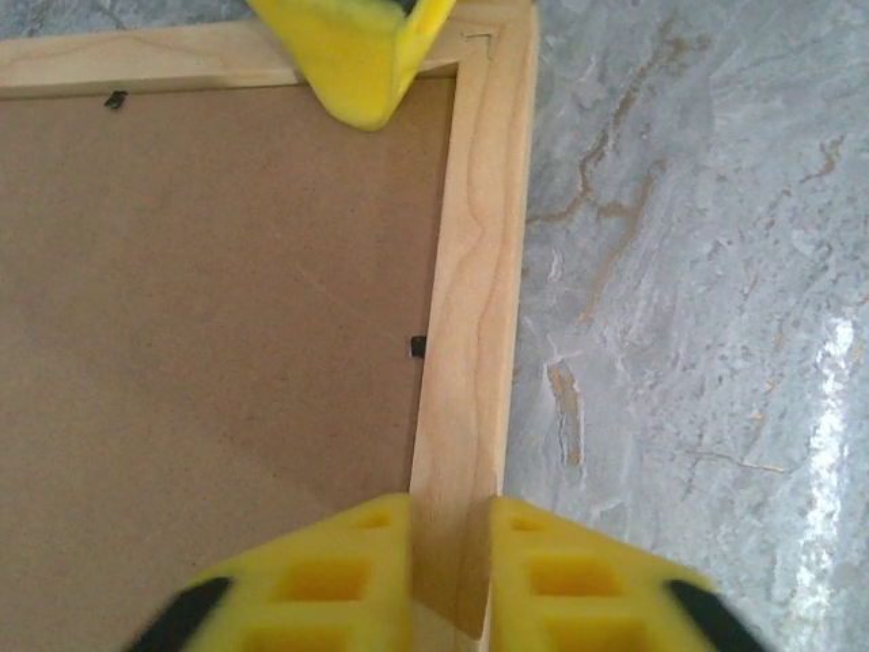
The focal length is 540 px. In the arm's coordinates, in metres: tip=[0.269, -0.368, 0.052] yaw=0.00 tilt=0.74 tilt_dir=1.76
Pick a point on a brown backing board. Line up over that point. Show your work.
Brown backing board: pixel (219, 251)
Spot straight below the gripper: (460, 521)
Gap right in the picture ≈ -0.063 m
Gap up in the picture ≈ 0.064 m
Picture right, in the arm's axes = (cos(yaw), sin(yaw)) = (cos(0.00), sin(0.00)) = (1.000, 0.000)
Picture up, in the arm's axes = (-sin(yaw), cos(yaw)) = (0.000, 1.000)
Move = gap right × picture right + gap up × picture up = -0.063 × (1.000, 0.000) + 0.064 × (0.000, 1.000) = (-0.063, 0.064) m
Target = tip + move = (0.269, -0.368) + (-0.063, 0.064) = (0.206, -0.304) m
Distance to move = √((-0.063)² + 0.064²) = 0.090 m
Lined up already (within 0.02 m)? 0.090 ≥ 0.02, so no
